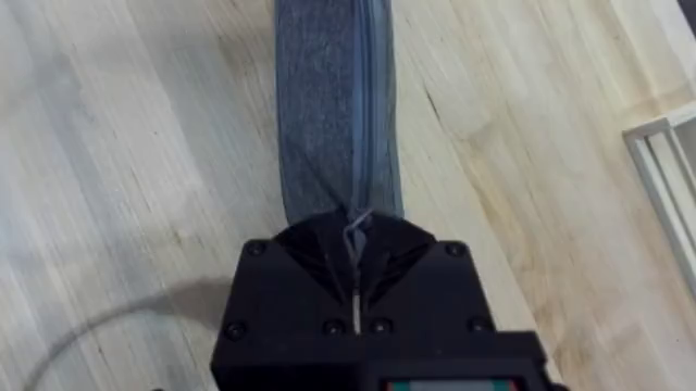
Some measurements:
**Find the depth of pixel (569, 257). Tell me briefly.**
The depth of pixel (569, 257) is 32.7 centimeters.

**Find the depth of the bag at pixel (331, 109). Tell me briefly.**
The depth of the bag at pixel (331, 109) is 20.9 centimeters.

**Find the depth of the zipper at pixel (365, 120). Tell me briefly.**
The depth of the zipper at pixel (365, 120) is 19.7 centimeters.

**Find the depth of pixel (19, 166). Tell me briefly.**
The depth of pixel (19, 166) is 23.7 centimeters.

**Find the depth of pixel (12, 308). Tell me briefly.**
The depth of pixel (12, 308) is 22.6 centimeters.

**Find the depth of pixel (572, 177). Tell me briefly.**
The depth of pixel (572, 177) is 34.0 centimeters.

